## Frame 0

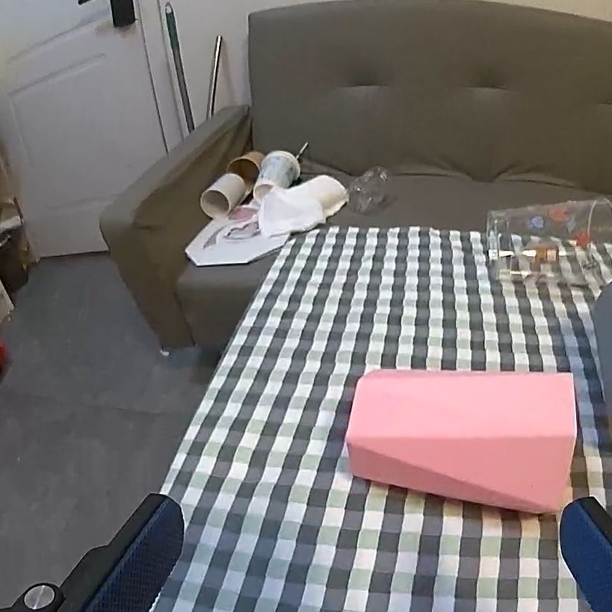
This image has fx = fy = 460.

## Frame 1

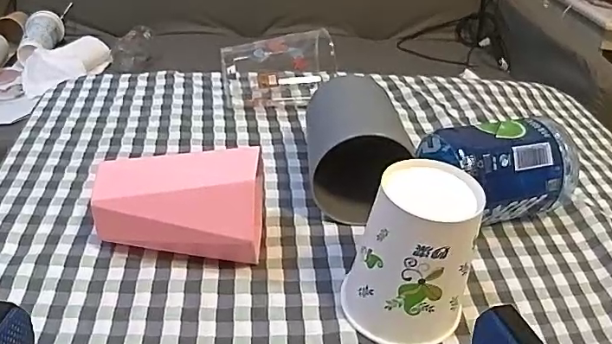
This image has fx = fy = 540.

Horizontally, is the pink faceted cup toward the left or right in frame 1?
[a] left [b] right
a
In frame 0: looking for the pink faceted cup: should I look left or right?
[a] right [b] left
a
